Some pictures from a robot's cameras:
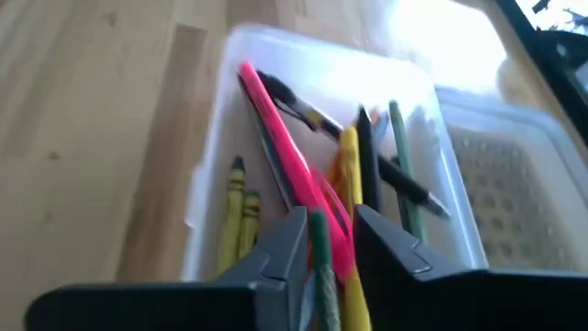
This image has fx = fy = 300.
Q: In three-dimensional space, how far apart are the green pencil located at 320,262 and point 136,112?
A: about 12.7 cm
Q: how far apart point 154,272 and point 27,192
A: about 6.5 cm
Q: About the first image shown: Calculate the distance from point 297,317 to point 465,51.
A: about 35.5 cm
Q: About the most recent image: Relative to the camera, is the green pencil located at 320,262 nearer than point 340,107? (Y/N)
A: Y
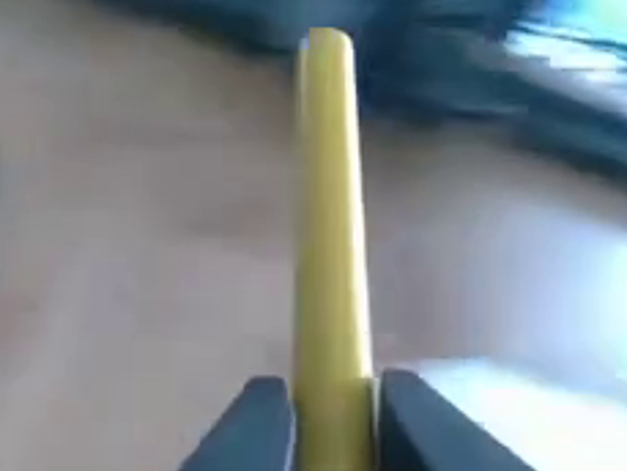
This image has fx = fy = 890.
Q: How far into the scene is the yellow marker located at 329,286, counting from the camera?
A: about 11.0 cm
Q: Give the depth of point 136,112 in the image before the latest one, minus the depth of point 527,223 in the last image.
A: -29.8 cm
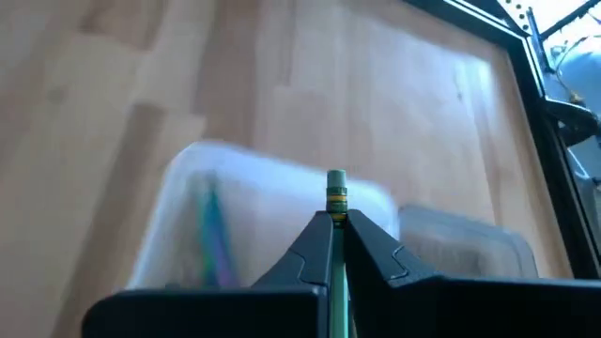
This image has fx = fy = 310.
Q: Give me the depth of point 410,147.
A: about 26.8 cm
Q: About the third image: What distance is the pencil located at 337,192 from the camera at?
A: about 10.3 cm
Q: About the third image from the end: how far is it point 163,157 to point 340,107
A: about 11.9 cm
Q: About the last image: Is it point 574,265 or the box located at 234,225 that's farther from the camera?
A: point 574,265
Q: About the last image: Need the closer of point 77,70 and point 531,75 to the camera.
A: point 77,70
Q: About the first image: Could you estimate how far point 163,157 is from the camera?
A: about 15.6 cm
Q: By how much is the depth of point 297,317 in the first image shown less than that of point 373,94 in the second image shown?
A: 42.5 cm
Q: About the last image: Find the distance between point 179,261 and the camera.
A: about 16.3 cm
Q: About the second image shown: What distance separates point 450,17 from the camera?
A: about 49.7 cm
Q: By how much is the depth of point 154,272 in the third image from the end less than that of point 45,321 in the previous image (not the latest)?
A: 15.3 cm
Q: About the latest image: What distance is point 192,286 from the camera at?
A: about 16.1 cm
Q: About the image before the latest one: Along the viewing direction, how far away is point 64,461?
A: about 24.2 cm
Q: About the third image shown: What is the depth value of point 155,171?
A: about 17.7 cm
